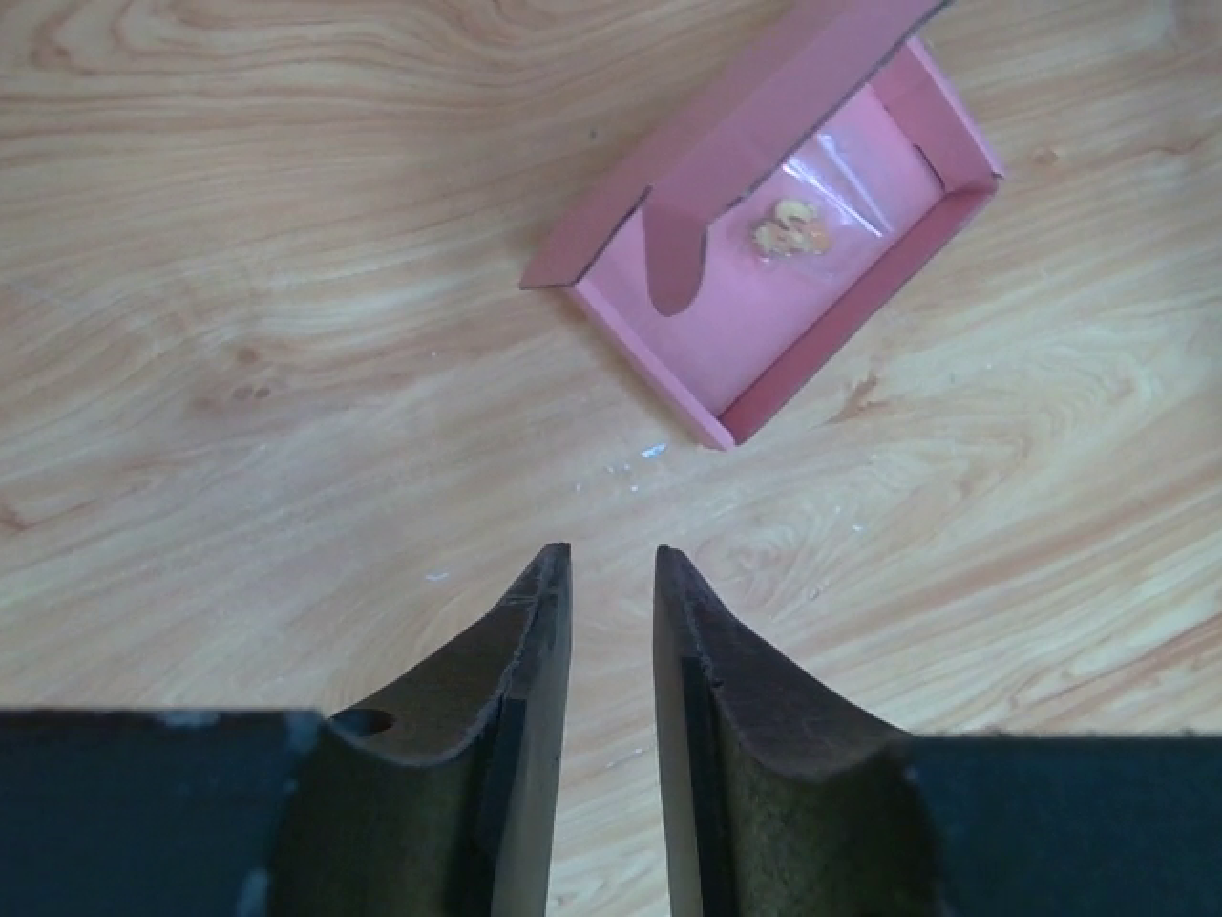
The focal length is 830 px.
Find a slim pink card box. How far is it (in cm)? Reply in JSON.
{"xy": [730, 325], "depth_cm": 26.9}
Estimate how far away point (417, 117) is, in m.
0.243
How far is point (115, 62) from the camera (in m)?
0.224
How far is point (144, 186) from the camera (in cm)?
22.8
